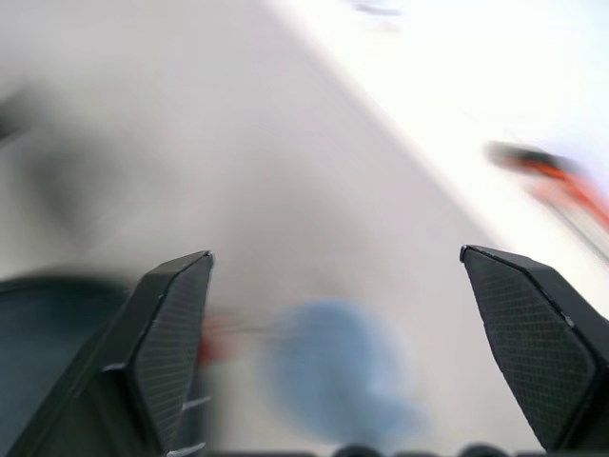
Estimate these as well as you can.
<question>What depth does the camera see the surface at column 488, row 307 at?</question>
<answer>94 millimetres</answer>
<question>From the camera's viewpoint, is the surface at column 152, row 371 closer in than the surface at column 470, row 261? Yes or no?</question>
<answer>Yes</answer>
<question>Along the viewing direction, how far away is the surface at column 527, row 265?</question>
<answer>82 millimetres</answer>
